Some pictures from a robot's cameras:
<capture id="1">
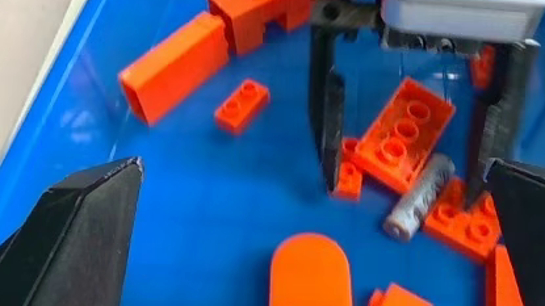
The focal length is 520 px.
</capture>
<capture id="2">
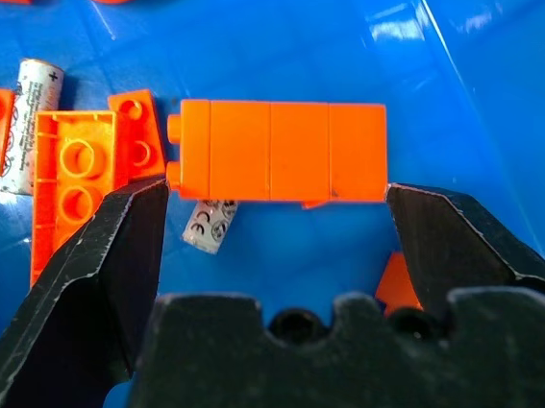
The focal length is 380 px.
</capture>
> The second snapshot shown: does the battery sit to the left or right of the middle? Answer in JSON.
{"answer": "left"}
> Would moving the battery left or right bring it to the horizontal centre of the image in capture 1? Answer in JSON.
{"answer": "left"}
